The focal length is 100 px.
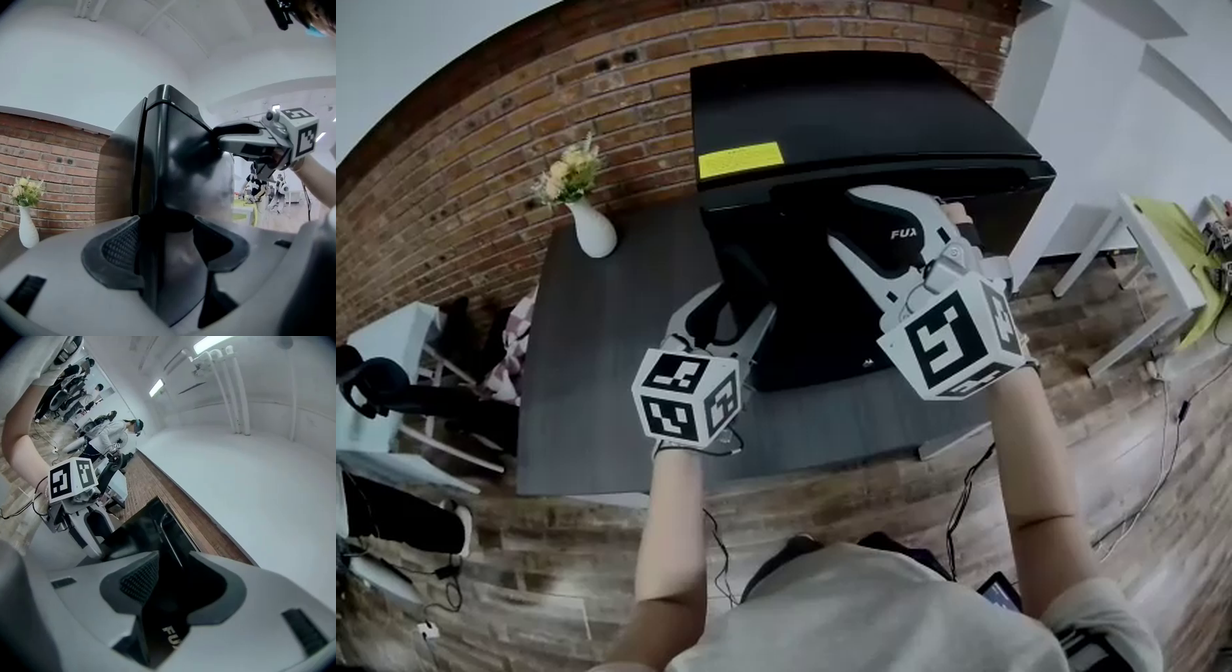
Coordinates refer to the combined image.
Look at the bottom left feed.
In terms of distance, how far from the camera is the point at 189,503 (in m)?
1.062

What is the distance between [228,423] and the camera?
1434 mm

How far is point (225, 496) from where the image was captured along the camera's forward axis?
2.497 ft

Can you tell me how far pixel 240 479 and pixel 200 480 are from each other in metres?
0.393

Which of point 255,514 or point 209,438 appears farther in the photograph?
point 209,438

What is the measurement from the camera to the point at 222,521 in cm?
66.3

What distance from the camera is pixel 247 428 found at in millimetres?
1010

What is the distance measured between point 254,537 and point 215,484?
0.574 meters

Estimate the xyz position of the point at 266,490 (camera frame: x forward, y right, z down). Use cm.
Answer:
(59.0, 79.2, -11.0)

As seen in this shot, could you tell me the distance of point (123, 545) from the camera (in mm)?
167

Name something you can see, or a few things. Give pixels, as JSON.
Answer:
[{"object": "black door", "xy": [156, 533]}]

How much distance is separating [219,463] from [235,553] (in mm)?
944

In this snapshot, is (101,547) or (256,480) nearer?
(101,547)

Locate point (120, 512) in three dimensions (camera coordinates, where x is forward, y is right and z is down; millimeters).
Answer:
(1681, -846, 157)

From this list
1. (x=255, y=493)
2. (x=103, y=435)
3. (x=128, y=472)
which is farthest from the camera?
(x=128, y=472)

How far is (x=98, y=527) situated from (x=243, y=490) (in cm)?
95.0

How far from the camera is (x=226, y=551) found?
630mm

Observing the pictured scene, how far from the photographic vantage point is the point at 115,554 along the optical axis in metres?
0.165
